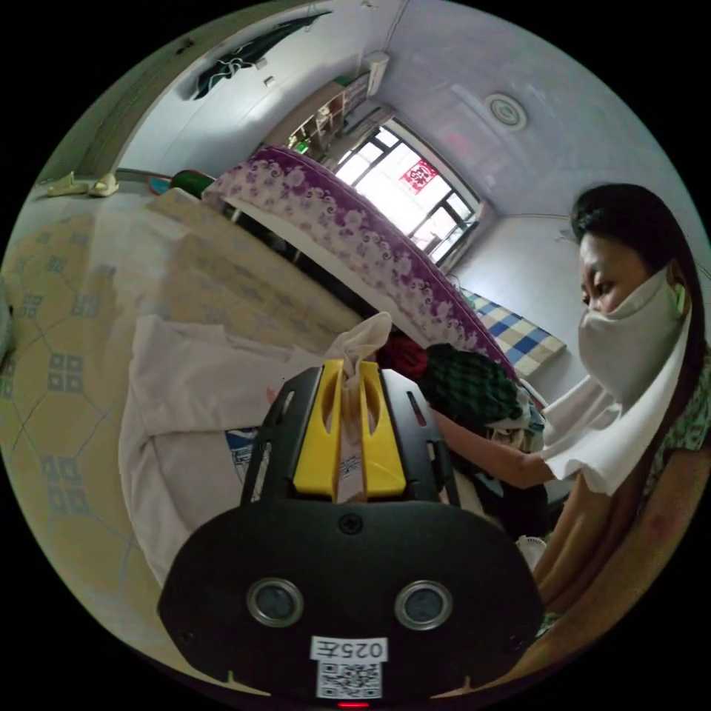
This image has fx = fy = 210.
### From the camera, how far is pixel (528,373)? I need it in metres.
Roughly 1.527 m

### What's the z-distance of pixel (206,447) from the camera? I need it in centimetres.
Roughly 24.7 cm

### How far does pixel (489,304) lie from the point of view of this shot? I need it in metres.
Roughly 2.338 m

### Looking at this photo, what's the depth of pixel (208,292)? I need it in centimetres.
Roughly 50.5 cm

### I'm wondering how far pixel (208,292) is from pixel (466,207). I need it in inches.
Roughly 175.2 in

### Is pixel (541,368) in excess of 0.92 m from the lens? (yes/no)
Yes

